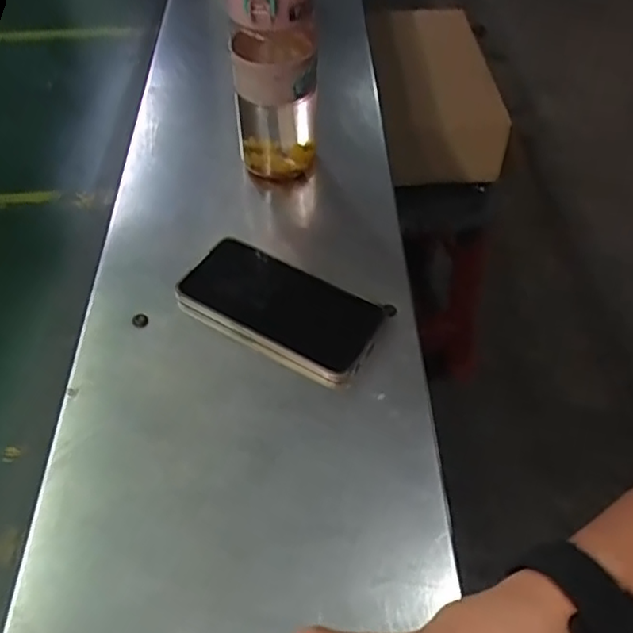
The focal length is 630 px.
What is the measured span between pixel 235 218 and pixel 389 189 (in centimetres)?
14.5

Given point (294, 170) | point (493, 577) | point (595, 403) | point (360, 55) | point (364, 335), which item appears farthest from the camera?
point (595, 403)

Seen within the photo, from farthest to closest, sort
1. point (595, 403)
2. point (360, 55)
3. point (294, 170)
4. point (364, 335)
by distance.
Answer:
point (595, 403) > point (360, 55) > point (294, 170) > point (364, 335)

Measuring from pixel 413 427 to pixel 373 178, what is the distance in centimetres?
26.3

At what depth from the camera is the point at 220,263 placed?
51.5 centimetres

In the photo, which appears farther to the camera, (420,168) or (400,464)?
(420,168)

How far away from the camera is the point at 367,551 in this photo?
39.3cm

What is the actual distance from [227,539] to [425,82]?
686 mm

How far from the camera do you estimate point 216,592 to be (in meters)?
0.373

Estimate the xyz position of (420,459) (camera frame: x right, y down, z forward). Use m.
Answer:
(0.069, 0.095, 0.424)

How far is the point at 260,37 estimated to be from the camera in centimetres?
49.2

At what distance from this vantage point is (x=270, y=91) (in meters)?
0.519

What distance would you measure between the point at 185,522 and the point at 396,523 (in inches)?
5.21

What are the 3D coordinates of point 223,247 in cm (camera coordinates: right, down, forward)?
(-7.8, -5.8, 52.7)

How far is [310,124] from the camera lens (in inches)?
22.44

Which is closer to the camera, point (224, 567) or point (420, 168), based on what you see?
point (224, 567)

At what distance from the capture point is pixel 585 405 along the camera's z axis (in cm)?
119.6

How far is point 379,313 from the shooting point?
1.641 feet

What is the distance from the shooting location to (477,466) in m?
1.273

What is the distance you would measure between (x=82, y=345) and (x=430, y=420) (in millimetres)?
267

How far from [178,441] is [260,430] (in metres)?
0.057

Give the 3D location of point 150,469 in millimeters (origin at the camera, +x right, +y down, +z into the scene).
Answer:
(-110, 102, 418)
